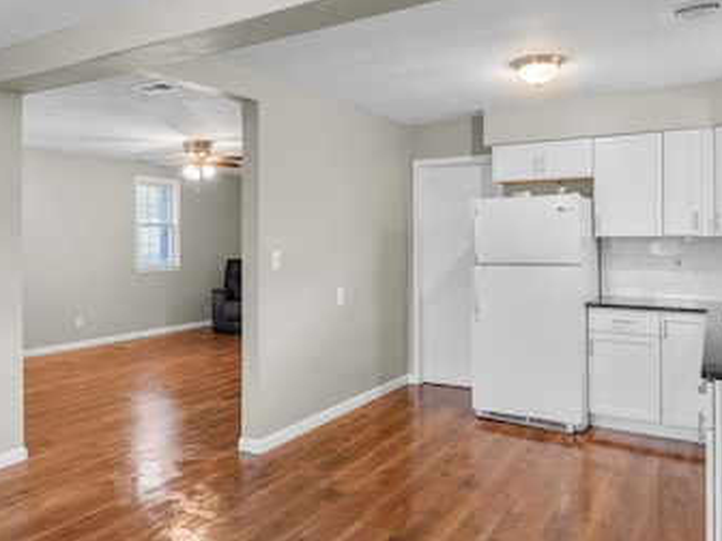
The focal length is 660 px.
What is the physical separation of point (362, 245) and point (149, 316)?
4646mm

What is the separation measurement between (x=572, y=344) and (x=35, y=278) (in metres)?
5.82

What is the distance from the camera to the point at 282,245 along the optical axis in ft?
14.1

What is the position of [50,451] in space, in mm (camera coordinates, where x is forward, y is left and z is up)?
(4031, 1973, -1149)

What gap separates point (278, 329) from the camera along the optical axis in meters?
4.28

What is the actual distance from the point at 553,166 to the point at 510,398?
1747 mm

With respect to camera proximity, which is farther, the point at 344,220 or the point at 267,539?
the point at 344,220

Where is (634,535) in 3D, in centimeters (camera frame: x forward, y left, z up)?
(321, -122, -120)

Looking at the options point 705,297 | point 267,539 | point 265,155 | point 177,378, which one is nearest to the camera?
point 267,539

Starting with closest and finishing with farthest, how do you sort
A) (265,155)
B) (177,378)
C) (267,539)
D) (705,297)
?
(267,539) → (265,155) → (705,297) → (177,378)

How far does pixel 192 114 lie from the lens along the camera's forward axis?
5428 mm

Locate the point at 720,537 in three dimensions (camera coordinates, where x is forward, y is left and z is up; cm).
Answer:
(249, -123, -92)

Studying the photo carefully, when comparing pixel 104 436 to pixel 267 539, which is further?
pixel 104 436

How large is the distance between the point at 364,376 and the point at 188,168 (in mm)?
3790

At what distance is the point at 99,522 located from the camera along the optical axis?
121 inches

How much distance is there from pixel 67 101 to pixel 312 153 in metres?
1.98

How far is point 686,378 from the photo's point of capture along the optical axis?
4611 mm

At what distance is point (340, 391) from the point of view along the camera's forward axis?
5.02 metres

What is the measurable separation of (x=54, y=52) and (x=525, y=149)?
347cm

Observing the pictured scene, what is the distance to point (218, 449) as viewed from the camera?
421 centimetres

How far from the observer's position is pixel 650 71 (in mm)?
4272

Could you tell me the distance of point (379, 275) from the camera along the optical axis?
5.58m
